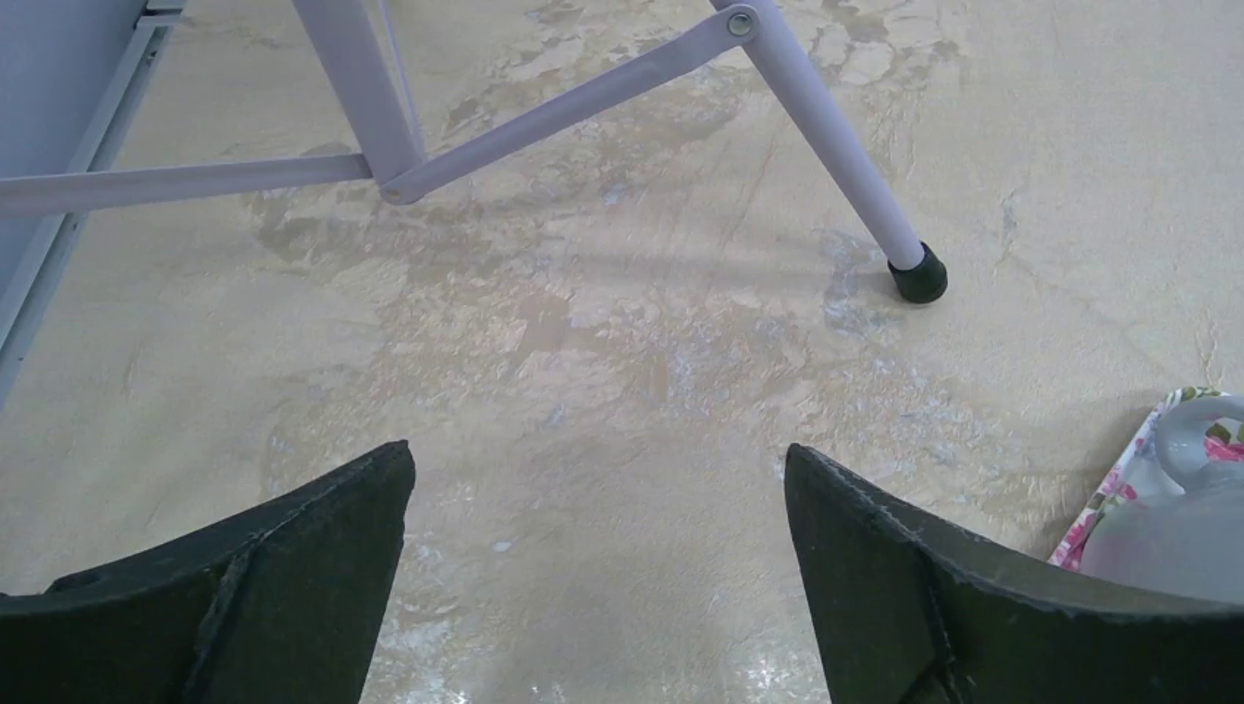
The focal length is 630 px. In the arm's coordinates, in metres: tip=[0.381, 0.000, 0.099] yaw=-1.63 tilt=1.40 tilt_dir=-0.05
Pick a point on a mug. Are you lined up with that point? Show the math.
Mug: pixel (1164, 546)
Going straight down, the gripper lands at: (610, 553)
Gap right in the picture ≈ 0.193 m
Gap up in the picture ≈ 0.001 m
Picture right, in the arm's axes = (cos(yaw), sin(yaw)) = (cos(-1.63), sin(-1.63)) = (-0.059, -0.998)
Picture up, in the arm's axes = (-sin(yaw), cos(yaw)) = (0.998, -0.059)
Move = gap right × picture right + gap up × picture up = 0.193 × (-0.059, -0.998) + 0.001 × (0.998, -0.059) = (-0.010, -0.193) m
Target = tip + move = (0.381, 0.000) + (-0.010, -0.193) = (0.371, -0.193) m
Length of the move = √((-0.010)² + (-0.193)²) = 0.193 m
Lined up (within 0.02 m)? 0.193 ≥ 0.02, so no
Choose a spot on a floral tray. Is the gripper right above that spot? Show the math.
Floral tray: pixel (1133, 483)
Going straight down, the gripper lands at: (610, 553)
Gap right in the picture ≈ 0.193 m
Gap up in the picture ≈ 0.024 m
Picture right, in the arm's axes = (cos(yaw), sin(yaw)) = (cos(-1.63), sin(-1.63)) = (-0.059, -0.998)
Picture up, in the arm's axes = (-sin(yaw), cos(yaw)) = (0.998, -0.059)
Move = gap right × picture right + gap up × picture up = 0.193 × (-0.059, -0.998) + 0.024 × (0.998, -0.059) = (0.013, -0.194) m
Target = tip + move = (0.381, 0.000) + (0.013, -0.194) = (0.394, -0.194) m
Length of the move = √(0.013² + (-0.194)²) = 0.194 m
Lined up (within 0.02 m)? 0.194 ≥ 0.02, so no
